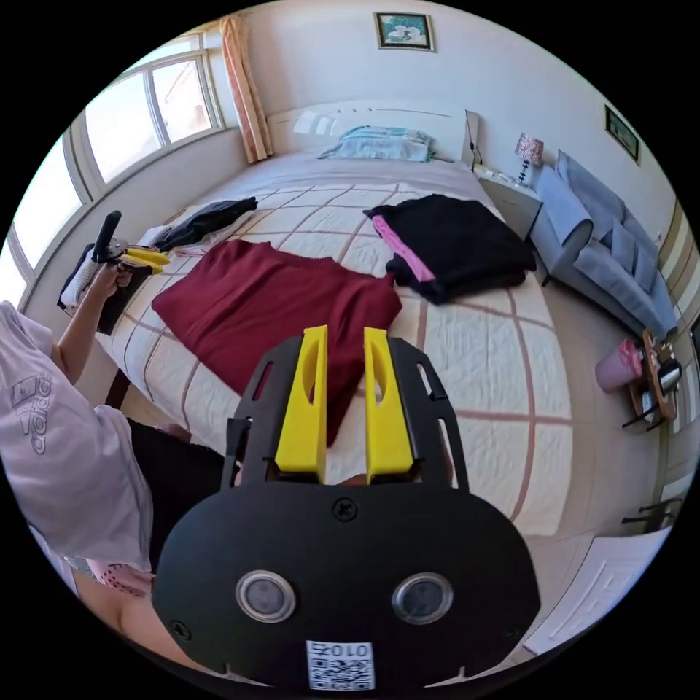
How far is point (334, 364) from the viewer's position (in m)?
0.221

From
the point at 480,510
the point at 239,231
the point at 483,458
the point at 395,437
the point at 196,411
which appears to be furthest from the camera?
the point at 239,231

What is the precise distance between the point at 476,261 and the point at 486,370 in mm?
174

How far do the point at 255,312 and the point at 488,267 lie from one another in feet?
1.196

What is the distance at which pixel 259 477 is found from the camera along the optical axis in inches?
2.15

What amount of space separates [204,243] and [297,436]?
0.614 meters

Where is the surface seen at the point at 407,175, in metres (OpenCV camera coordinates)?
(0.257, -0.783, 0.660)

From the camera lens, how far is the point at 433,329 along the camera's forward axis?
0.260 m

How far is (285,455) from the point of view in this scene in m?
0.061

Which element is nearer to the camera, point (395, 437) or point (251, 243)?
point (395, 437)

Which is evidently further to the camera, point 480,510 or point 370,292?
point 370,292

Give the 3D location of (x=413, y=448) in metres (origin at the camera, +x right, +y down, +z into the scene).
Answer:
(0.022, 0.032, 0.063)

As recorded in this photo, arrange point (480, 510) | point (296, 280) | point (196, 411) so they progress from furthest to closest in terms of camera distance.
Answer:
point (296, 280), point (196, 411), point (480, 510)

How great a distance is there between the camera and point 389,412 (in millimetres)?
74

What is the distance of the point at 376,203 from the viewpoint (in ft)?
1.613

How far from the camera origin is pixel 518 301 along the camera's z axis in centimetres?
27.4

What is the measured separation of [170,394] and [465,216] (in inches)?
25.71

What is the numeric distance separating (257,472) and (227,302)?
321mm

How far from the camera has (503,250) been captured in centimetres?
26.2

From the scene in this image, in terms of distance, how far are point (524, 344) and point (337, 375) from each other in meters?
0.274

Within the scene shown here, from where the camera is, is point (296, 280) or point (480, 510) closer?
point (480, 510)

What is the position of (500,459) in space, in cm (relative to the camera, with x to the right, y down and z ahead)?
(16.4, 11.3, 16.7)

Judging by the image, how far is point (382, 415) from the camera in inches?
2.89
